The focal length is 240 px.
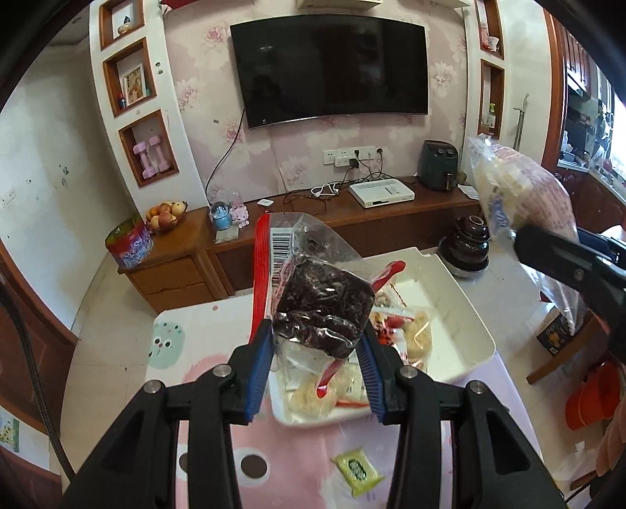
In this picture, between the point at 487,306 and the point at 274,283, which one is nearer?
the point at 274,283

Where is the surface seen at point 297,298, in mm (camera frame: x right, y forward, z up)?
(-6, 103, -14)

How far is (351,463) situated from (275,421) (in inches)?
5.19

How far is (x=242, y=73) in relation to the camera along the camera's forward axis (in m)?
0.874

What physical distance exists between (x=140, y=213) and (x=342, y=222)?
120.9cm

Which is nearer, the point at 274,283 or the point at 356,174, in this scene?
the point at 274,283

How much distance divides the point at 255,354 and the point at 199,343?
40.4 centimetres

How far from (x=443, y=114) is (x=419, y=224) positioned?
0.833 metres

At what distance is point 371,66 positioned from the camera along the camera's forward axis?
94.2cm

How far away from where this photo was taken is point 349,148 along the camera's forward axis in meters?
1.325

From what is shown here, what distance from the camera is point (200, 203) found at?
4.146ft

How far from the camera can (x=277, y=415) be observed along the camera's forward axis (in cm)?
24.1

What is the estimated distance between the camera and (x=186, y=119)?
3.303 ft

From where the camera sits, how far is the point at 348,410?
303 mm

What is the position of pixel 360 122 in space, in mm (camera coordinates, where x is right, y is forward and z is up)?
(287, 1221, 843)

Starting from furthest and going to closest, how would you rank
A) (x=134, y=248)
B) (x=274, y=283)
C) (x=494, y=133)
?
(x=494, y=133)
(x=134, y=248)
(x=274, y=283)

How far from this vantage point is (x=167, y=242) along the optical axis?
40.91 inches

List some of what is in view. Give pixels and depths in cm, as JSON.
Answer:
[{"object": "pink desk", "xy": [297, 461], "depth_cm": 25.8}, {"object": "white tray", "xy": [465, 313], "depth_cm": 32.6}]
